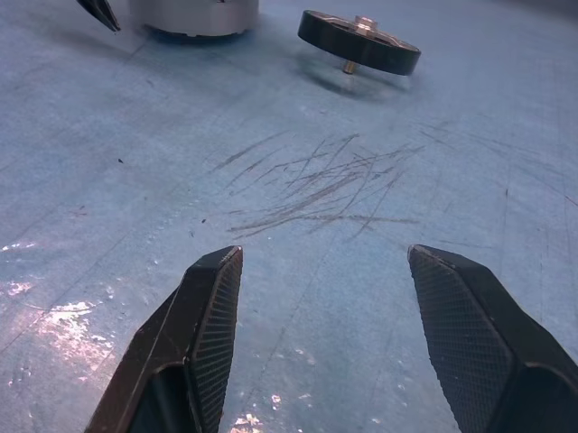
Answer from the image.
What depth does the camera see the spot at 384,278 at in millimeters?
152mm
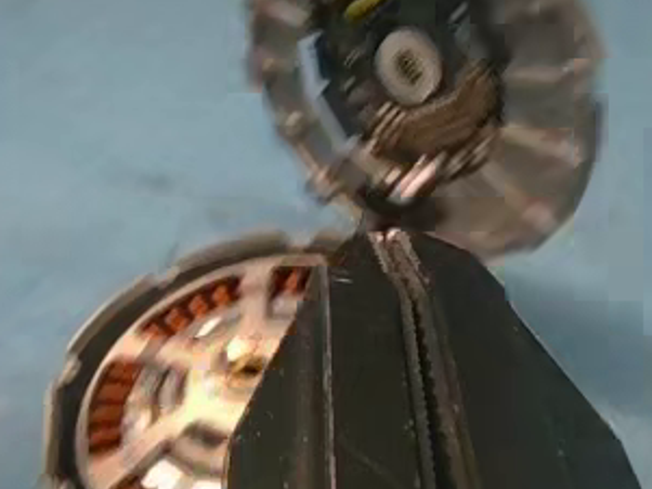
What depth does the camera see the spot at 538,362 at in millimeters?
76mm
